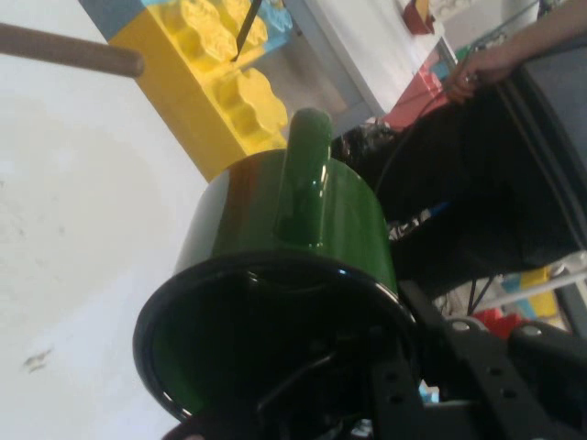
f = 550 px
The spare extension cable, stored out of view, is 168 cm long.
How far does the spot at pixel (364, 244) lie from the point of view of this shot? A rough figure will do. The spot at pixel (364, 244) sits about 153 mm away.
Give me the range from the camera to the spot at pixel (380, 139). A rough figure will do. Roughly 2175 mm from the viewpoint.
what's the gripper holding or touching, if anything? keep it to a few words a green mug
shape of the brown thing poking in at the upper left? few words long thin rod
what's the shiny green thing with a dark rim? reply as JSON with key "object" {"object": "mug"}
Estimate how far from the lens the spot at pixel (334, 64) is. A rough figure will do. That's 1340 mm.
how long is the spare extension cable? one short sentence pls The spare extension cable is 168 cm long.
